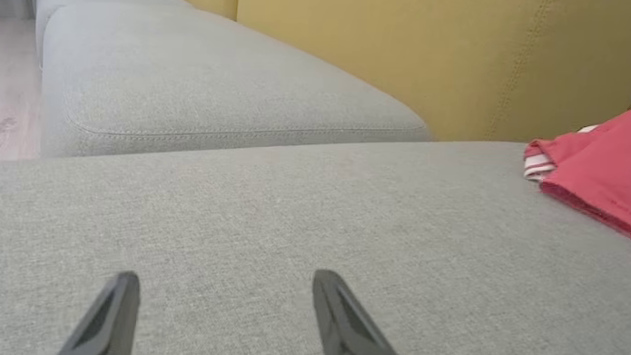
**closer one? the spot at x=313, y=204 / the yellow backrest seen at x=440, y=13**
spot at x=313, y=204

**Distance of the spot at x=93, y=87 from the lens, in centimeters?**
55.8

**Please identify which of the spot at x=469, y=24 and the spot at x=388, y=30 is nearest the camera.**
spot at x=469, y=24

**So how far away from us is the spot at x=171, y=39 in this picture, in centimeters?**
82.5

**What depth would a depth sensor at the camera report for the spot at x=149, y=354, in centimeters?**
14.9

**Give the 3D distance separating the yellow backrest seen at x=440, y=13 and the spot at x=33, y=246. Use centimeters.**
73.3

**The spot at x=33, y=246 is how far from the camera, in centimeters?**
19.0

**How distant is the spot at x=93, y=87 from the spot at x=388, y=30, in centimeters?**
54.3

